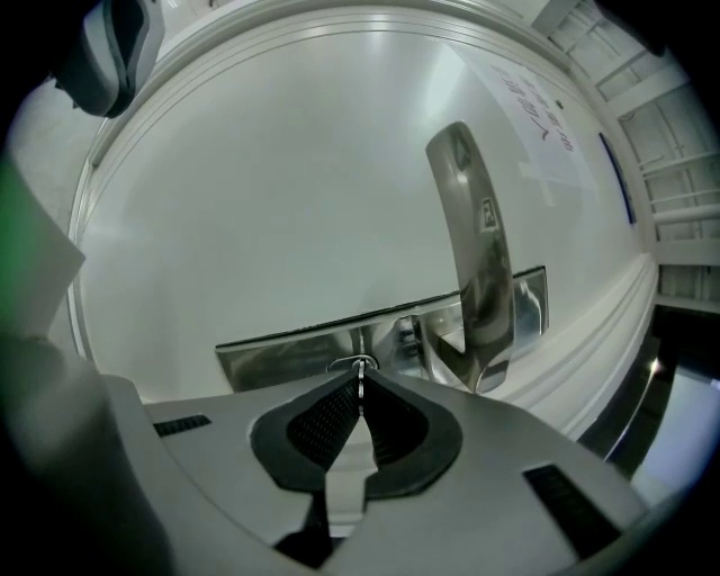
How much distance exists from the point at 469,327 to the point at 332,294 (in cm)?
9.3

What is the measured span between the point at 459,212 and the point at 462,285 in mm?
33

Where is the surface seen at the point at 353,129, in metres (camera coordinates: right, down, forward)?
(-0.008, -0.143, 0.121)

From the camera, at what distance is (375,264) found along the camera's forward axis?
0.414 ft

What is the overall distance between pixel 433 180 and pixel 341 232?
0.296ft

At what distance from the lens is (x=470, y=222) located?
6.1 centimetres

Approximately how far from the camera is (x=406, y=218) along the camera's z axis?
125 millimetres

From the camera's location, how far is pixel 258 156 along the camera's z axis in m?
0.122

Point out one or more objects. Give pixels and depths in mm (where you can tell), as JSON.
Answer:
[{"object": "steel lock plate", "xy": [281, 347], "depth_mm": 120}, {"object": "thin metal key", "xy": [361, 372]}, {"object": "lever handle", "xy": [476, 248], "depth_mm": 62}]

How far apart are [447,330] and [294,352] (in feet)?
0.373

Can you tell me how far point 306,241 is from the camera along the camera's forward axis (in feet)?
0.413

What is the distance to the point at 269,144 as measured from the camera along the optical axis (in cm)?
12.1

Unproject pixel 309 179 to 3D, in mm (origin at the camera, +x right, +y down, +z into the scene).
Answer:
(-44, -90, 124)

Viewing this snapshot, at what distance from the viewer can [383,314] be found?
126 mm

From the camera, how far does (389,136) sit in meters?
0.122
